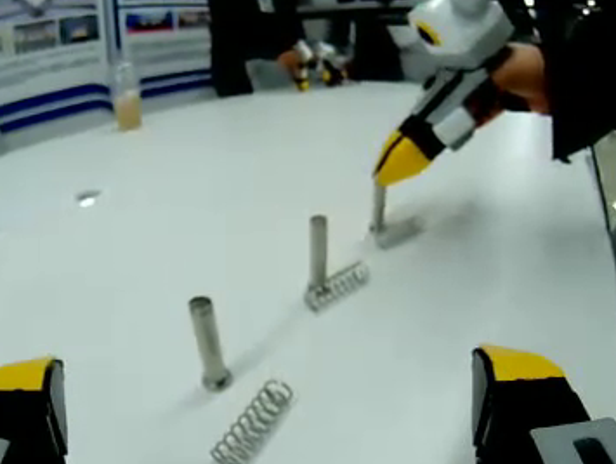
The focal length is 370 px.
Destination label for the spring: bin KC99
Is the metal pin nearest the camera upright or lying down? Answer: Upright
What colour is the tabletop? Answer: White
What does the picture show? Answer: Metal pins and coil springs sit on a pale table while a hand-held gripper with a yellow tip reaches toward one of the pins.
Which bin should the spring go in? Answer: Bin KC99
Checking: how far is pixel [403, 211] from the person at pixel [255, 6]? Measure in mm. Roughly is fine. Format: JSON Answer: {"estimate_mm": 1325}
